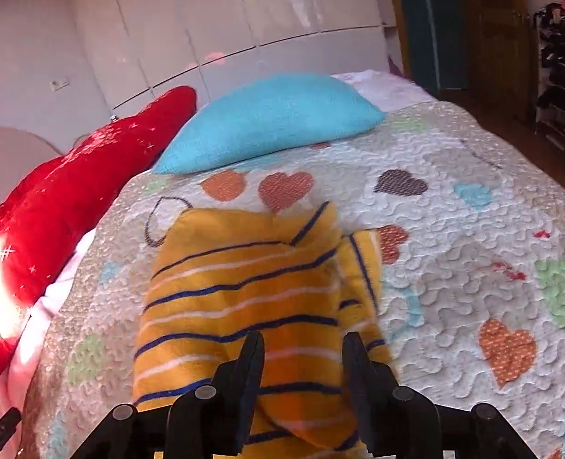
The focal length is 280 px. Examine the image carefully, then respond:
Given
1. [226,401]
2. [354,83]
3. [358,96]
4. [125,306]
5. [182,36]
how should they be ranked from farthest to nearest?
1. [182,36]
2. [354,83]
3. [358,96]
4. [125,306]
5. [226,401]

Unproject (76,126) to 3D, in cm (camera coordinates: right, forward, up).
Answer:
(-146.6, 152.8, 78.3)

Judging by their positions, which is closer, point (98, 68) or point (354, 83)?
point (354, 83)

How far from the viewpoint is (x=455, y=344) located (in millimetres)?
181

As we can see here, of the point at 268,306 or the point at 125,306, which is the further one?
the point at 125,306

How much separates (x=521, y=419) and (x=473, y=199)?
0.854 ft

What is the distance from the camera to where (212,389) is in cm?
7.2

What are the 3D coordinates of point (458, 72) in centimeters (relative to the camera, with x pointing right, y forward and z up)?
(180.5, 225.2, 176.3)

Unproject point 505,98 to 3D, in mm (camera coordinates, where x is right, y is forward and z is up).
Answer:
(1872, 1689, 1234)

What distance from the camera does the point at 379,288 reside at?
238 mm

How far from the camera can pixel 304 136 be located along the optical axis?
488 mm

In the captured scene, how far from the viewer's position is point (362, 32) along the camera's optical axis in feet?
5.006

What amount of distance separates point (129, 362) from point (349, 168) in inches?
15.73

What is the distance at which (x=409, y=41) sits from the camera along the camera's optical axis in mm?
2122

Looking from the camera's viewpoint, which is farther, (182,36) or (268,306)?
(182,36)

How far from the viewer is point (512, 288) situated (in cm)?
19.4

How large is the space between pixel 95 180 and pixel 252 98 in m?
0.440

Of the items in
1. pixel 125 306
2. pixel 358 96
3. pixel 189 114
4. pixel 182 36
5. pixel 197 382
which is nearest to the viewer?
pixel 197 382

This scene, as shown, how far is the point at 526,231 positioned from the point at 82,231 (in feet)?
2.700

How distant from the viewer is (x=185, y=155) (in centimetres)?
49.9

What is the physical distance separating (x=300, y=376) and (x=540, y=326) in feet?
0.697

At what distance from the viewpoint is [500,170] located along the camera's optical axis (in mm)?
317

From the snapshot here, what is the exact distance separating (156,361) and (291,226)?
171mm
